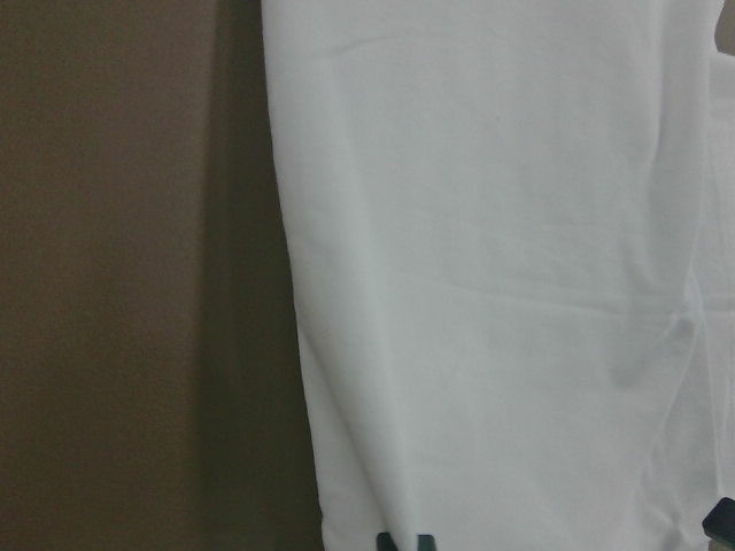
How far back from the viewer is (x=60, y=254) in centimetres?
13.8

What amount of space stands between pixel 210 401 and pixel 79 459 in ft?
0.117

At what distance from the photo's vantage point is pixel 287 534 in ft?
0.542

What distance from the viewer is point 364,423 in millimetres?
159

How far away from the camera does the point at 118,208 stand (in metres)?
0.147

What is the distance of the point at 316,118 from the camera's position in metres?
0.176

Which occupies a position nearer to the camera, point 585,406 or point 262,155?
point 262,155

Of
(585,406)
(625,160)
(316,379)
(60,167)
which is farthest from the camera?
(625,160)

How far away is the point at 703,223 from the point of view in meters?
0.324

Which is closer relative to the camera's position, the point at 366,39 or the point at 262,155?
the point at 262,155

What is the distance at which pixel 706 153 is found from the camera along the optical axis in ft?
1.082

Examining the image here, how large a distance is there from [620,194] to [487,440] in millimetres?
148

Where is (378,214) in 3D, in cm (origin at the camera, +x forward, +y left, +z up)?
(19.2, -0.4, 2.3)

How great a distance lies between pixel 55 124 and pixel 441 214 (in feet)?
0.431

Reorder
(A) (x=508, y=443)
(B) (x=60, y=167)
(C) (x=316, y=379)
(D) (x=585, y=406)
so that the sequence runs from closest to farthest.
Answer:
1. (B) (x=60, y=167)
2. (C) (x=316, y=379)
3. (A) (x=508, y=443)
4. (D) (x=585, y=406)

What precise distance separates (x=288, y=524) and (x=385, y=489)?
3.5 centimetres

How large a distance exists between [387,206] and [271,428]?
0.286 feet

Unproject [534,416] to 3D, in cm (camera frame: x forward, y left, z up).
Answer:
(22.7, -7.1, -5.8)

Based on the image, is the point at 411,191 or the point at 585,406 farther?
the point at 585,406

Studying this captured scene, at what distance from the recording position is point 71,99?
14.3cm

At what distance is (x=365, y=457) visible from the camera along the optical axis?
15.7 centimetres

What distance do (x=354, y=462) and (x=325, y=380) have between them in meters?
0.025

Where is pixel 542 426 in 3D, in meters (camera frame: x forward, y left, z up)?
(0.229, -0.075, -0.063)
